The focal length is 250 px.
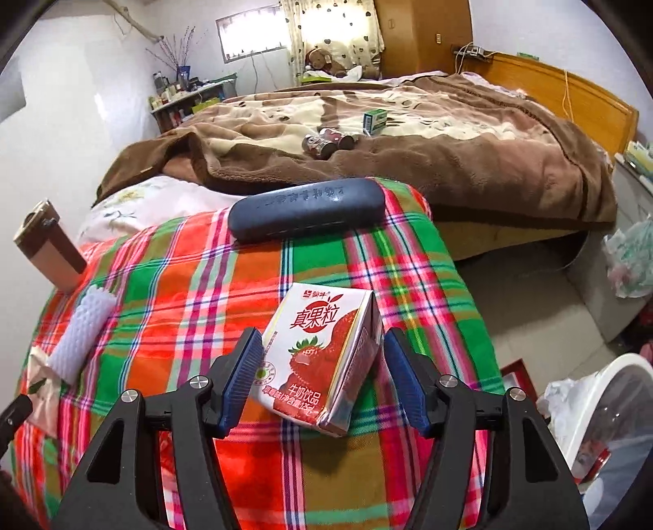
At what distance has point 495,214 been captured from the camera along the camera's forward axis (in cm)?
44.5

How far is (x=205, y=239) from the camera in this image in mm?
247

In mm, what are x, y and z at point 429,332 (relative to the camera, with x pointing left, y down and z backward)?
(-69, 39, -145)

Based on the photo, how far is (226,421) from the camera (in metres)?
0.06

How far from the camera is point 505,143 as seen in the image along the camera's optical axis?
0.43 metres

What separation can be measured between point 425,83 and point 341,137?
1.24 metres

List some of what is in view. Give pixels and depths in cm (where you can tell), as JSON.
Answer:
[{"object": "strawberry milk carton", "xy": [323, 359], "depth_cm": 10.8}, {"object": "plaid cloth", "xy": [172, 285], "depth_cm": 20.7}, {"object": "white bin", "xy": [588, 391]}, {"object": "dark blue glasses case", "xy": [306, 210]}, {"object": "brown blanket", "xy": [469, 171], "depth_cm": 40.1}]

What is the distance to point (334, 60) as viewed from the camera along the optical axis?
1.68 meters

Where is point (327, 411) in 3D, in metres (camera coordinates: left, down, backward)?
(-0.003, 0.058, -0.092)

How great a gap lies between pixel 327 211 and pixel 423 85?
157.1 centimetres

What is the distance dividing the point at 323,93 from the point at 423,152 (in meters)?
0.96

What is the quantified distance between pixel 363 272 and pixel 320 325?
78 millimetres

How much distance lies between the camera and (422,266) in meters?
0.18

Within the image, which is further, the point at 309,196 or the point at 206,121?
the point at 206,121

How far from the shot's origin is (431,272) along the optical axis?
0.18m

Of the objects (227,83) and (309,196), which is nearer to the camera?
(309,196)

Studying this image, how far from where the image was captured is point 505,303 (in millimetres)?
656

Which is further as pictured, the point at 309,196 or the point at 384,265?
the point at 309,196
